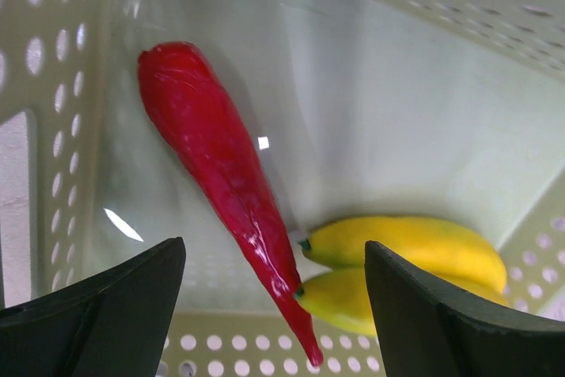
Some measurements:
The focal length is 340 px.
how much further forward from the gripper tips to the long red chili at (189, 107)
2.0 centimeters
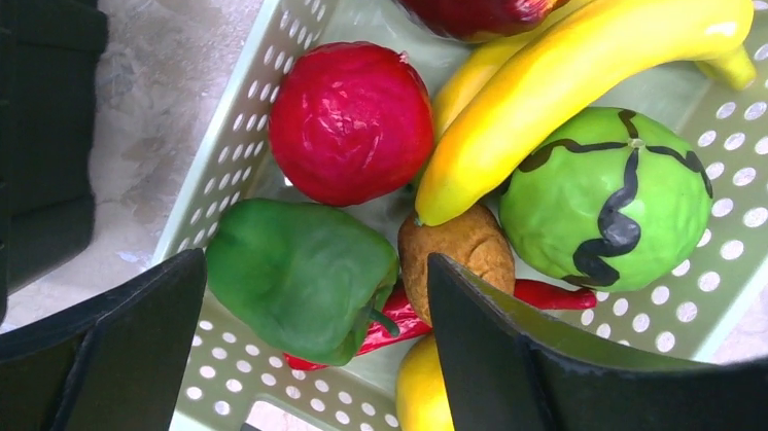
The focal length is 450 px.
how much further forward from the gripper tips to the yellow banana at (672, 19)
7.3 centimeters
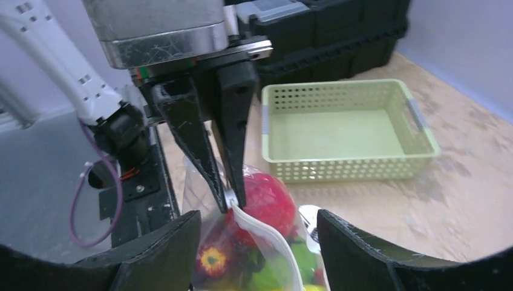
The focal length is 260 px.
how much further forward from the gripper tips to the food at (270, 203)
6.1 centimeters
